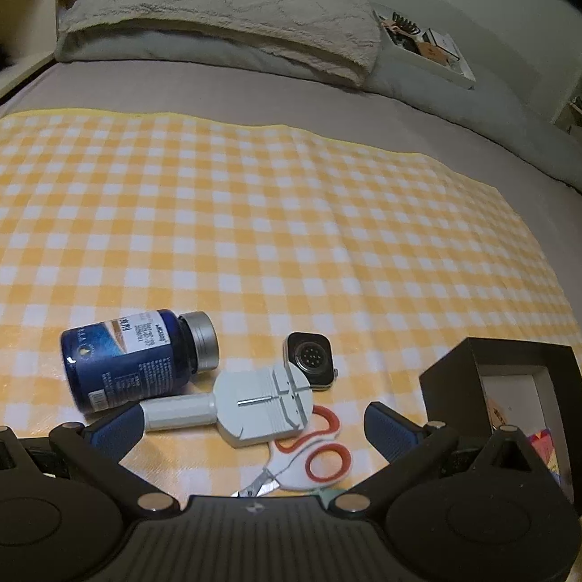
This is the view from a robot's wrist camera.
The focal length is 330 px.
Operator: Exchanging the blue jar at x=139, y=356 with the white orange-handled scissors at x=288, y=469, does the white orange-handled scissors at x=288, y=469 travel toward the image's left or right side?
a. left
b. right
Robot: a. left
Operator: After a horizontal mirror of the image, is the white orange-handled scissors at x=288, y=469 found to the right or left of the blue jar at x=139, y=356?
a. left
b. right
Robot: a. left
